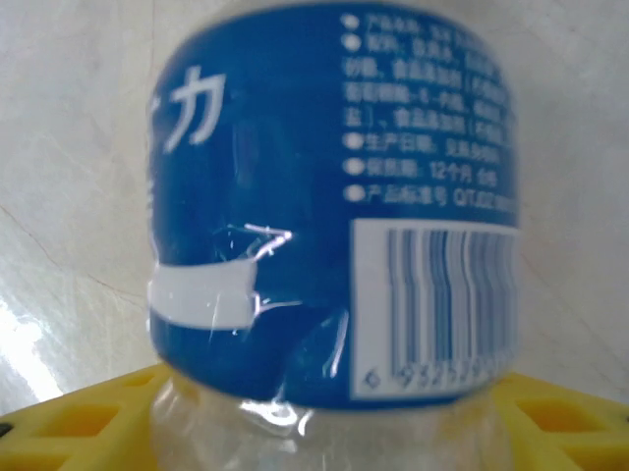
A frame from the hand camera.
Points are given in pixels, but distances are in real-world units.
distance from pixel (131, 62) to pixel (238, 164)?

roughly 7.1 cm

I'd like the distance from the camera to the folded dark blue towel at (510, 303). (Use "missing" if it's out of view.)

missing

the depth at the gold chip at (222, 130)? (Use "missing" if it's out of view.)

missing

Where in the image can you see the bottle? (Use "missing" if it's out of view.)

(334, 196)

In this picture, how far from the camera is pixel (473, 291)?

roughly 6.7 cm

